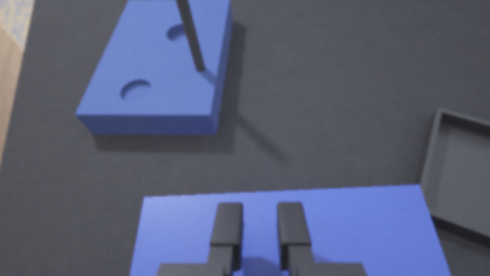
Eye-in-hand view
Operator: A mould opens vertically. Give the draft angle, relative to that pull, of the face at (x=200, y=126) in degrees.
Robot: 0
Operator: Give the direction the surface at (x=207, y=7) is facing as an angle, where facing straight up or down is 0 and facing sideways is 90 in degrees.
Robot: 0
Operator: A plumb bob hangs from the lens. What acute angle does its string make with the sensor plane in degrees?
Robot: 54
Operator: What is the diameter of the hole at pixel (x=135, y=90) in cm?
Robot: 2
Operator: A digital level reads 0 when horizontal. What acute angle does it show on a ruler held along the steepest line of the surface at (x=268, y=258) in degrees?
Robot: 0
